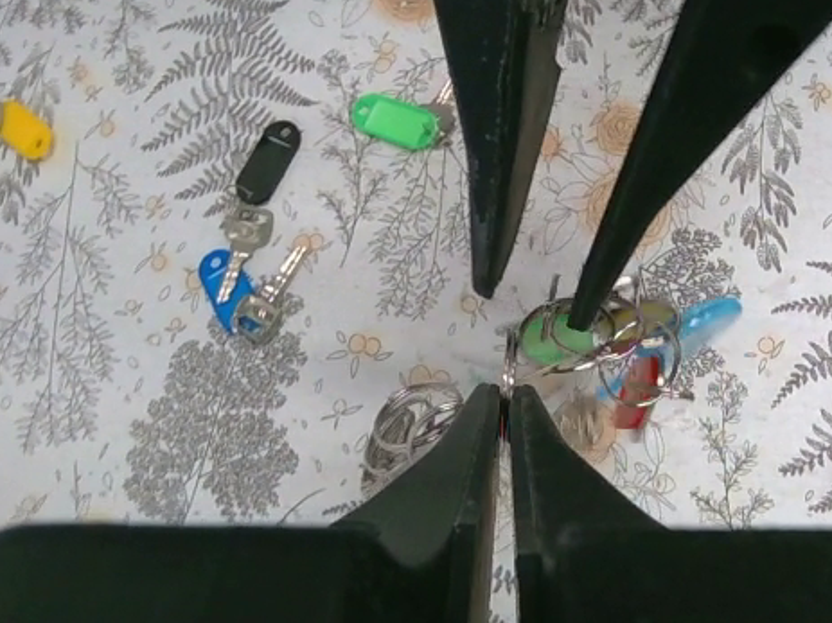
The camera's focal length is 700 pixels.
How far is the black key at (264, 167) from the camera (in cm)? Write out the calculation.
True span ~ 4.8 cm
Opposite edges: (246, 201), (289, 123)
Apparent span = sqrt((289 - 246)**2 + (201 - 123)**2) = 89 px
Depth = focal length * true span / apparent span = 700 * 4.8 / 89 = 37.8 cm
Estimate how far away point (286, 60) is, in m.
0.378
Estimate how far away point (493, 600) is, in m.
0.309
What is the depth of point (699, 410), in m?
0.314
